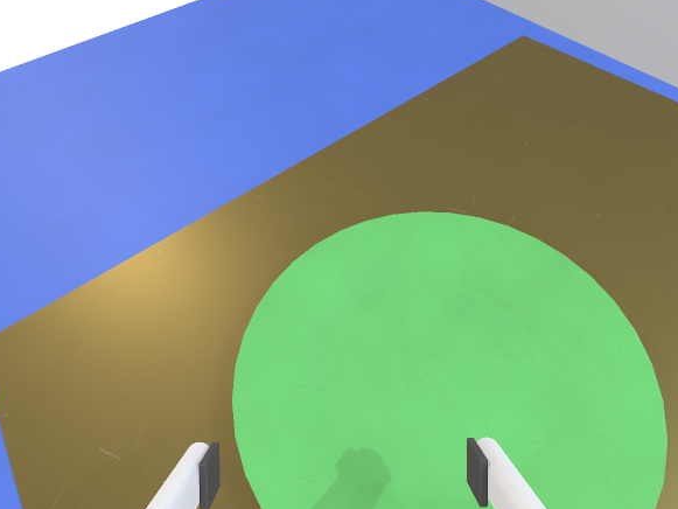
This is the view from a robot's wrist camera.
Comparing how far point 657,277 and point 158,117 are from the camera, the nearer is point 657,277.
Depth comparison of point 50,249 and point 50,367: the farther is point 50,249.
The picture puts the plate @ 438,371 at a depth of 207 millimetres.
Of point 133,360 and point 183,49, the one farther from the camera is point 183,49.
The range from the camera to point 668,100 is 312 millimetres.
